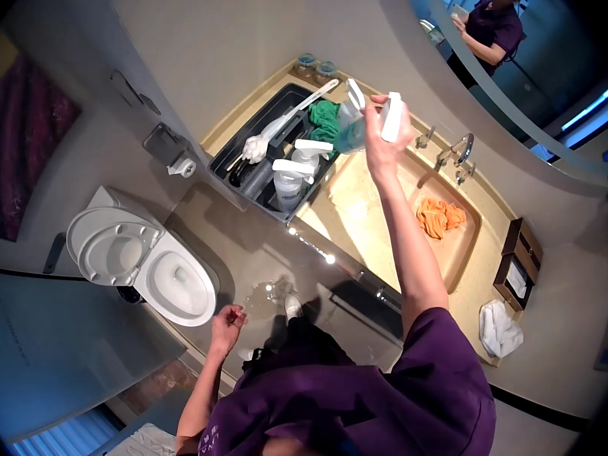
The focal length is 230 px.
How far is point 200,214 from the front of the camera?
4.719 ft

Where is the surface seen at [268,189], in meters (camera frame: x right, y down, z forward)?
(-0.101, -0.110, 0.659)

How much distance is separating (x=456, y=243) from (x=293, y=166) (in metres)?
0.777

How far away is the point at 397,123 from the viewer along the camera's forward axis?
0.309 metres

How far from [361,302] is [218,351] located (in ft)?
3.568

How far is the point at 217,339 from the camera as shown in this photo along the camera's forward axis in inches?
17.95

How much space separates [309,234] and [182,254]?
688mm

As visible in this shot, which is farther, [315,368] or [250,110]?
[250,110]

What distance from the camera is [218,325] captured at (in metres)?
0.482

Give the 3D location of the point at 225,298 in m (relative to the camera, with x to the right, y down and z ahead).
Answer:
(-0.475, 0.433, 1.325)

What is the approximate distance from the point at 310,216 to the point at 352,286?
0.885 metres

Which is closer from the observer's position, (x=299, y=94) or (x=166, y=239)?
(x=299, y=94)

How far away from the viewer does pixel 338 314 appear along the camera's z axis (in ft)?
4.437

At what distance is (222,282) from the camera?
1.338 metres

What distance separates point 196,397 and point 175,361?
4.151ft

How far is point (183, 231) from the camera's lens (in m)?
1.417

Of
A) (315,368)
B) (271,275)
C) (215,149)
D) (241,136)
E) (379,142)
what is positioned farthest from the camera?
(271,275)

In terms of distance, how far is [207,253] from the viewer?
137.4cm

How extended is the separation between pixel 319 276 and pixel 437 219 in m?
0.827

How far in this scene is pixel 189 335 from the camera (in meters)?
1.343

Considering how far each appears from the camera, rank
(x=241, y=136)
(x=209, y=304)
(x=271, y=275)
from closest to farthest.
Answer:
(x=241, y=136) → (x=209, y=304) → (x=271, y=275)

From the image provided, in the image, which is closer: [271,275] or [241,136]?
[241,136]

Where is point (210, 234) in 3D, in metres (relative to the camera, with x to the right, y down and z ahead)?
(-0.593, 0.042, 1.402)
